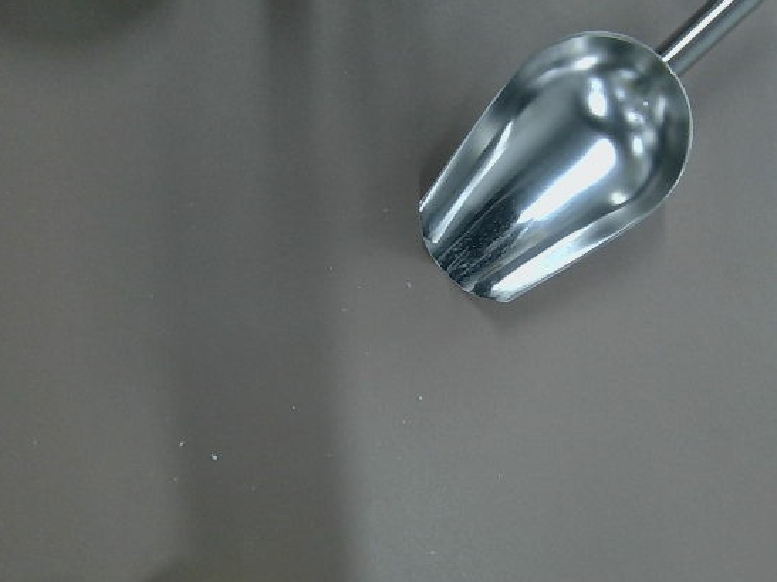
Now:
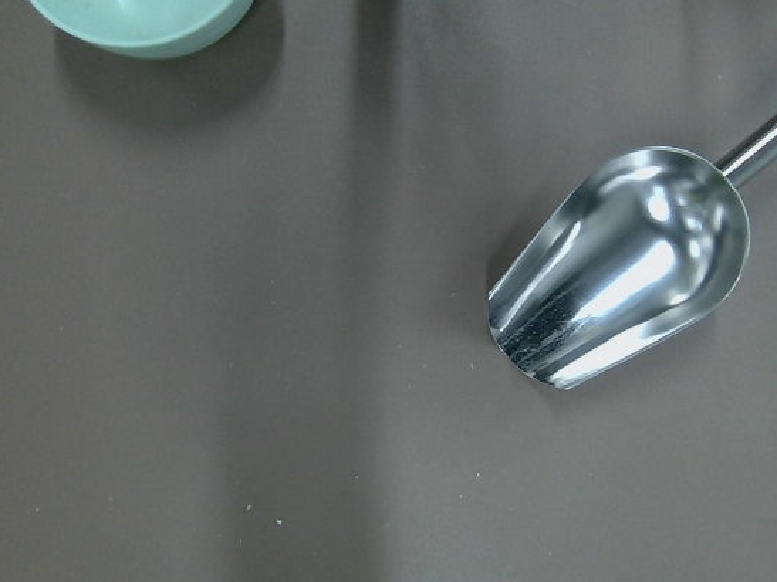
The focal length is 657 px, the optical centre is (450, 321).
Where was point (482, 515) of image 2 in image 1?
[427, 439]
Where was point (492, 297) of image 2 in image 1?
[423, 207]
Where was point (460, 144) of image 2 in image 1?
[385, 44]
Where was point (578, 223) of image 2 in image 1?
[511, 122]
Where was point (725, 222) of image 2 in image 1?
[667, 113]
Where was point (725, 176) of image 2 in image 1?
[665, 63]
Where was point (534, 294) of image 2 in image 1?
[469, 202]
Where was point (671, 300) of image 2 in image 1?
[615, 200]
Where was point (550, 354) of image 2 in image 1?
[489, 266]
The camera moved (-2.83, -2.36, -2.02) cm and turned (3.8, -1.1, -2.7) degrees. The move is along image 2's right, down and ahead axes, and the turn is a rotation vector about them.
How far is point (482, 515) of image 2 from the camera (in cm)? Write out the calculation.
Match in image 1: (427, 439)
Lens distortion: small
With the camera's turn undone = (427, 439) rotated by (-3.8, 1.1, 2.7) degrees = (433, 484)
Parallax in x = 433 - 482 = -49 px
Pixels from centre = 433 - 450 = -17 px
Depth = (focal length · move right - pixels from centre · move ahead) / parallax = (657 · (-2.83) - (-17) · (-2.02)) / (-49) = (-1859.31 - 34.34) / (-49) = -1893.65 / (-49) = 38.6 cm
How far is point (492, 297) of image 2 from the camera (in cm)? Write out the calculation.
Match in image 1: (423, 207)
Lens distortion: small
With the camera's turn undone = (423, 207) rotated by (-3.8, 1.1, 2.7) degrees = (440, 251)
Parallax in x = 440 - 492 = -52 px
Pixels from centre = 440 - 450 = -10 px
Depth = (focal length · move right - pixels from centre · move ahead) / parallax = (657 · (-2.83) - (-10) · (-2.02)) / (-52) = (-1859.31 - 20.2) / (-52) = -1879.51 / (-52) = 36.1 cm
